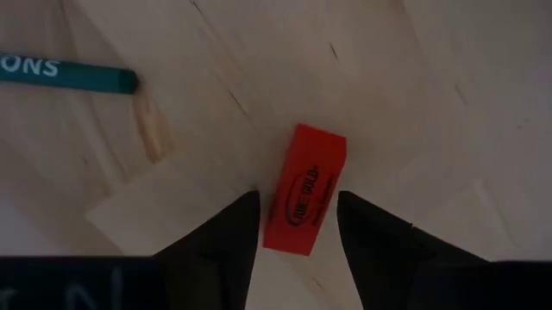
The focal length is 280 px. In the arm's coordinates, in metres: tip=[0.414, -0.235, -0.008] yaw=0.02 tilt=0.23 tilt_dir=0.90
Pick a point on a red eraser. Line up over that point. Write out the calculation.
Red eraser: at (316, 154)
Where the gripper would land: (303, 206)
Gap right in the picture ≈ 0.003 m
Gap up in the picture ≈ 0.021 m
Picture right, in the arm's axes = (cos(yaw), sin(yaw)) = (cos(0.02), sin(0.02)) = (1.000, 0.020)
Picture up, in the arm's axes = (-sin(yaw), cos(yaw)) = (-0.020, 1.000)
Move = gap right × picture right + gap up × picture up = 0.003 × (1.000, 0.020) + 0.021 × (-0.020, 1.000) = (0.003, 0.021) m
Goal = tip + move = (0.414, -0.235) + (0.003, 0.021) = (0.417, -0.214) m
Distance to move = √(0.003² + 0.021²) = 0.021 m
Already lined up (within 0.02 m)? 0.021 ≥ 0.02, so no
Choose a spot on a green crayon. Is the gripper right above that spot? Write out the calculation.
Green crayon: at (28, 70)
Where the gripper would land: (303, 206)
Gap right in the picture ≈ -0.081 m
Gap up in the picture ≈ 0.049 m
Picture right, in the arm's axes = (cos(yaw), sin(yaw)) = (cos(0.02), sin(0.02)) = (1.000, 0.020)
Picture up, in the arm's axes = (-sin(yaw), cos(yaw)) = (-0.020, 1.000)
Move = gap right × picture right + gap up × picture up = -0.081 × (1.000, 0.020) + 0.049 × (-0.020, 1.000) = (-0.082, 0.047) m
Goal = tip + move = (0.414, -0.235) + (-0.082, 0.047) = (0.332, -0.188) m
Distance to move = √((-0.082)² + 0.047²) = 0.095 m
Lined up (within 0.02 m)? 0.095 ≥ 0.02, so no
